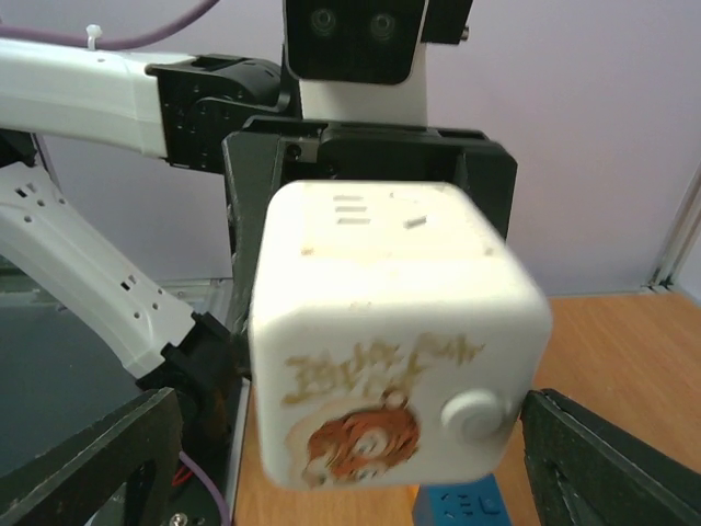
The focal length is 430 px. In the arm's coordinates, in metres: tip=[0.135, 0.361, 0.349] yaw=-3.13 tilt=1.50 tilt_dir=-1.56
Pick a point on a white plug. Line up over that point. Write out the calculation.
White plug: pixel (400, 326)
Going straight down, the gripper lands at: (350, 412)
Gap right in the picture: about 0.007 m
Gap up in the picture: about -0.006 m, after correcting for the viewing angle (in raw pixels, the point is above the landing spot)
Picture right, in the arm's axes = (cos(yaw), sin(yaw)) = (cos(-3.13), sin(-3.13)) = (-1.000, -0.012)
Picture up, in the arm's axes = (-sin(yaw), cos(yaw)) = (0.012, -1.000)
Move = gap right * picture right + gap up * picture up = 0.007 * (-1.000, -0.012) + (-0.006) * (0.012, -1.000) = (-0.007, 0.006) m
Goal = tip + move = (0.135, 0.361) + (-0.007, 0.006) = (0.128, 0.367) m
Distance to move = sqrt((-0.007)^2 + 0.006^2) = 0.009 m
Already lined up (within 0.02 m)? 0.009 < 0.02, so yes
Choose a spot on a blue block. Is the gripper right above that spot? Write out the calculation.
Blue block: pixel (461, 504)
Going straight down, the gripper lands at: (350, 412)
Gap right in the picture: about 0.096 m
Gap up in the picture: about 0.125 m, after correcting for the viewing angle (in raw pixels, the point is below the landing spot)
Picture right, in the arm's axes = (cos(yaw), sin(yaw)) = (cos(-3.13), sin(-3.13)) = (-1.000, -0.012)
Picture up, in the arm's axes = (-sin(yaw), cos(yaw)) = (0.012, -1.000)
Move = gap right * picture right + gap up * picture up = 0.096 * (-1.000, -0.012) + 0.125 * (0.012, -1.000) = (-0.095, -0.126) m
Goal = tip + move = (0.135, 0.361) + (-0.095, -0.126) = (0.040, 0.235) m
Distance to move = sqrt((-0.095)^2 + (-0.126)^2) = 0.158 m
Lined up (within 0.02 m)? 0.158 >= 0.02, so no
